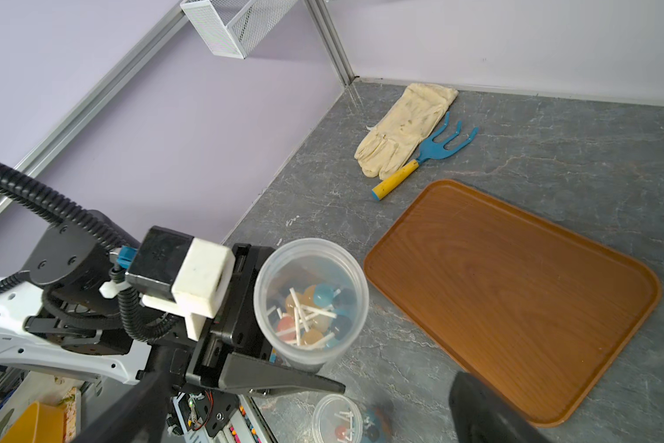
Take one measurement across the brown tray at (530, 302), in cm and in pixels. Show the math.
Actual size ≈ 22.2 cm
Edges: (452, 357), (555, 224)
Apparent size = √((555 - 452)² + (357 - 224)²) = 168 px
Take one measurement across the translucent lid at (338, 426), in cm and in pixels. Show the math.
Actual size ≈ 5.4 cm
Edges: (312, 426), (362, 426)
Apparent size = 362 - 312 = 50 px
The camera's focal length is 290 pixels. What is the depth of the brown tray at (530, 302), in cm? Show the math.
Depth = focal length · actual size / apparent size = 290 · 22.2 / 168 = 38.3 cm
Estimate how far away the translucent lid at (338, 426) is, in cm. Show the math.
Depth = focal length · actual size / apparent size = 290 · 5.4 / 50 = 31.3 cm
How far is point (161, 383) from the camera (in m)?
0.092
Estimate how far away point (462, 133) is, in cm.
56.5
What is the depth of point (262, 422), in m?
0.489
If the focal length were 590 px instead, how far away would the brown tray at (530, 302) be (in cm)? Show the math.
Depth = focal length · actual size / apparent size = 590 · 22.2 / 168 = 78.0 cm
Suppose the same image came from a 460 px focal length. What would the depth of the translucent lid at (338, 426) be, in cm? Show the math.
Depth = focal length · actual size / apparent size = 460 · 5.4 / 50 = 49.7 cm
